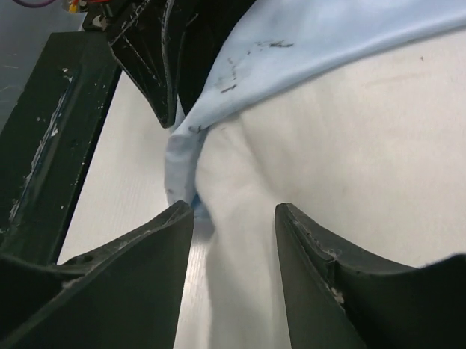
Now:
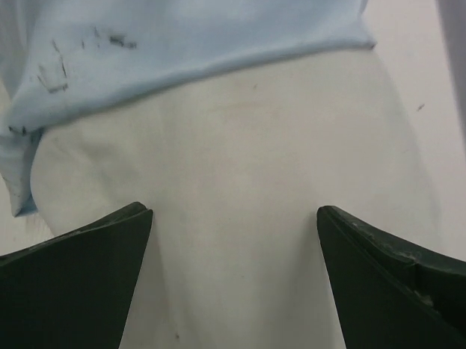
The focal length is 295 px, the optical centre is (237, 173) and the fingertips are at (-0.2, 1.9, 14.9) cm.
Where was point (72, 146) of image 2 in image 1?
[235, 134]
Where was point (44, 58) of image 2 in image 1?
[222, 71]
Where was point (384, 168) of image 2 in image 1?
out of view
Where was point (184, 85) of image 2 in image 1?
[340, 68]
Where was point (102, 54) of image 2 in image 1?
[264, 57]
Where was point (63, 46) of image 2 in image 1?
[235, 59]
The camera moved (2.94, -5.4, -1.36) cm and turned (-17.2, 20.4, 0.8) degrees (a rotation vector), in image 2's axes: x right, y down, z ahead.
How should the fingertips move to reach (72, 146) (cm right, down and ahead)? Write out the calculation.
Match in image 1: (235, 134)
Lens distortion: small
Without the rotation = (235, 134) rotated by (17.2, -20.4, -0.8) degrees = (117, 30)
Shift in y = 30 − 146 = -116 px
Pixels from centre = 30 − 173 = -143 px
Depth = (focal length × move down − pixels from centre × move ahead) ÷ shift = (295 × (-5.4) − (-143) × (-1.36)) ÷ (-116) = (-1593 − 194.48) ÷ (-116) = -1787.48 ÷ (-116) = 15.4 cm
Right of the camera = (x − centre x) × depth ÷ focal length = (72 − 237) × 15.4 ÷ 295 = -8.6 cm
Down from the camera = (y − centre y) × depth ÷ focal length = (146 − 173) × 15.4 ÷ 295 = -1.4 cm
Offset = (right, down, depth) − fingertips = (-8.6, -1.4, 15.4) − (-0.2, 1.9, 14.9) = (-8.4, -3.3, 0.5) cm
Would closing now pinch that exact spot? no
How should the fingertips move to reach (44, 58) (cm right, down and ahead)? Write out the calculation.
Match in image 1: (222, 71)
Lens distortion: small
Without the rotation = (222, 71) rotated by (17.2, -20.4, -0.8) degrees = (93, -61)
Shift in y = -61 − 58 = -119 px
Pixels from centre = -61 − 173 = -234 px
Depth = (focal length × move down − pixels from centre × move ahead) ÷ shift = (295 × (-5.4) − (-234) × (-1.36)) ÷ (-119) = (-1593 − 318.24) ÷ (-119) = -1911.24 ÷ (-119) = 16.1 cm
Right of the camera ≈ -10.7 cm
Down from the camera ≈ -6.4 cm
Offset = (right, down, depth) − fingertips = (-10.7, -6.4, 16.1) − (-0.2, 1.9, 14.9) = (-10.5, -8.3, 1.2) cm
Would closing now pinch that exact spot? no
